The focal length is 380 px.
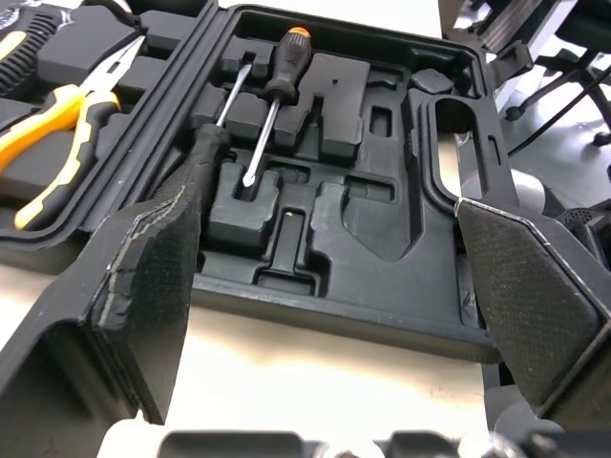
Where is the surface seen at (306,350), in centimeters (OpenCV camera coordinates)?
(0.0, 5.6, 17.2)

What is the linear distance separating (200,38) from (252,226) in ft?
0.50

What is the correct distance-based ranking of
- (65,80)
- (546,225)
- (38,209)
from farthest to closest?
(65,80) > (38,209) > (546,225)

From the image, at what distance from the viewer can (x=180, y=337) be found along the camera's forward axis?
80 mm

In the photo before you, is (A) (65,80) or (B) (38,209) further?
(A) (65,80)

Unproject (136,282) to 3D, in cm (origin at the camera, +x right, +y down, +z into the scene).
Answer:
(-2.7, 0.9, 6.0)

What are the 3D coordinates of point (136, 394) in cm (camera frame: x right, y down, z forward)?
(-2.9, 2.8, 6.3)

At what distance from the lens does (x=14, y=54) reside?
0.713 feet

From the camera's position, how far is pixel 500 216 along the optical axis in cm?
8.2

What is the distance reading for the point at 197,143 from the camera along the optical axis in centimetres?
19.9

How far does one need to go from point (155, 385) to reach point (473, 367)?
0.502ft

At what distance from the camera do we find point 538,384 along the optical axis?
0.227ft

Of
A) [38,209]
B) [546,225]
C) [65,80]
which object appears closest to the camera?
[546,225]

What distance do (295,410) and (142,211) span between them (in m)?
0.12

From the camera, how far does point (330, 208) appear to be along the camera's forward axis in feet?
0.63

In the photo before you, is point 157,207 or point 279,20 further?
point 279,20

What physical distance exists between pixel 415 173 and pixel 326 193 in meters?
0.06

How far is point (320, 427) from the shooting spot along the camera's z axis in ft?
0.50

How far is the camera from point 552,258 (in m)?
0.07

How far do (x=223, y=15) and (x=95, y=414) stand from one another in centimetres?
27.9

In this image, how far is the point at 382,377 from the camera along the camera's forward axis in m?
0.17

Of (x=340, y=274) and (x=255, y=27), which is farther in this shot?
(x=255, y=27)

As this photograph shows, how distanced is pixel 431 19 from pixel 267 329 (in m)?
0.40
